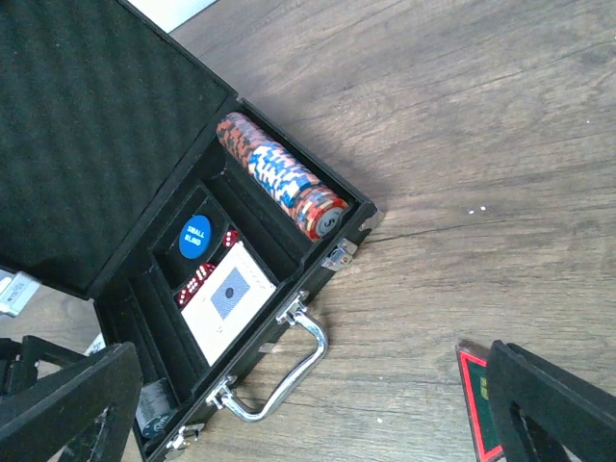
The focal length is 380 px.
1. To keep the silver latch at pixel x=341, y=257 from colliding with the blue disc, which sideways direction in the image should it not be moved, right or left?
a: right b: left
b
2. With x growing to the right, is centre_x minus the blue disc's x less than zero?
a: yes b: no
b
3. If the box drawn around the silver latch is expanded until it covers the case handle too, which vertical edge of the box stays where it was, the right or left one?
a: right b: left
a
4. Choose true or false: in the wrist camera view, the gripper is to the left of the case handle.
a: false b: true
a
